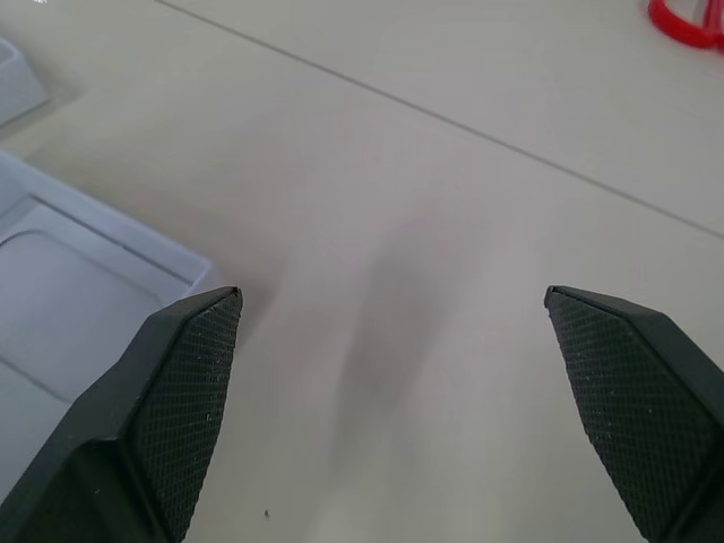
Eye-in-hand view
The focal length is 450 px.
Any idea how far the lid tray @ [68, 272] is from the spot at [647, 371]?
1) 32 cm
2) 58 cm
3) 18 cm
3
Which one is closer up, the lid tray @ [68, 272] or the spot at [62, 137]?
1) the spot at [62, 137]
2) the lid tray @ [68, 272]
2
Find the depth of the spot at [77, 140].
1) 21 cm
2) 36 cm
1
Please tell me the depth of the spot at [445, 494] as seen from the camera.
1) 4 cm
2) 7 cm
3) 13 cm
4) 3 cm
3
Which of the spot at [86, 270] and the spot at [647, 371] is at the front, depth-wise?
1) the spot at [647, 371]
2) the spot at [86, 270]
1
